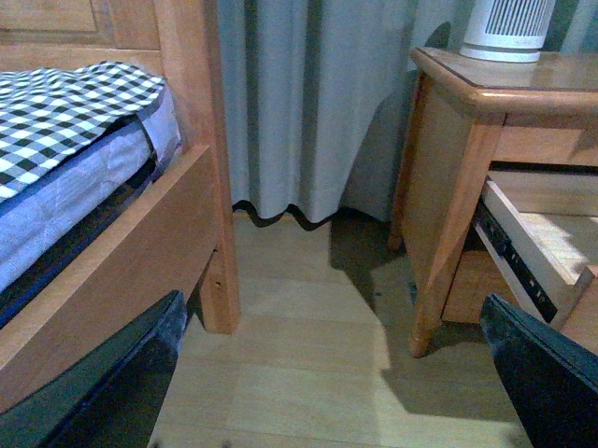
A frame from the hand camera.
Measured sideways from the fingers, the position of the nightstand at (468, 103) is 0.190 metres right.
From the look of it, the nightstand at (468, 103) is 0.432 metres from the camera.
